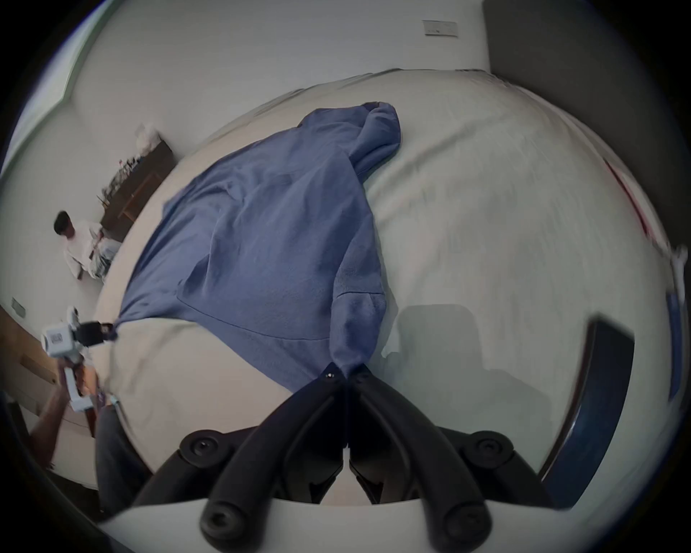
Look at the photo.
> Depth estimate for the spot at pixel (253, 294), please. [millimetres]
162 millimetres.
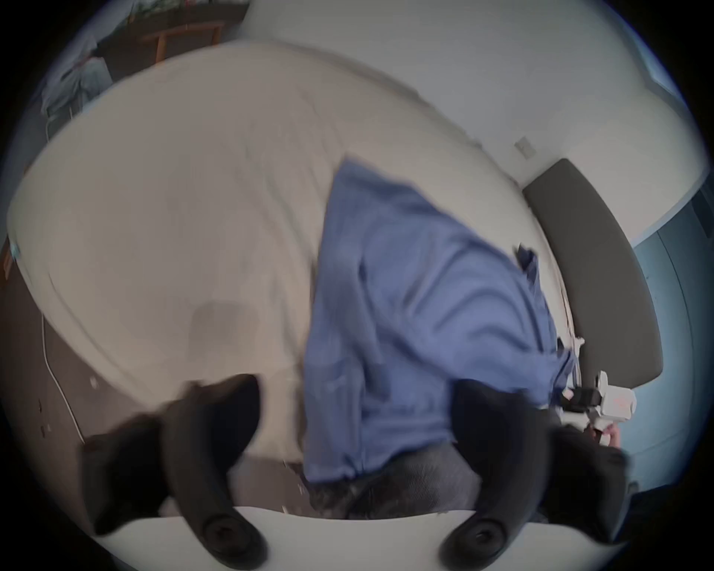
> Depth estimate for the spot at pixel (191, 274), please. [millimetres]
131 millimetres.
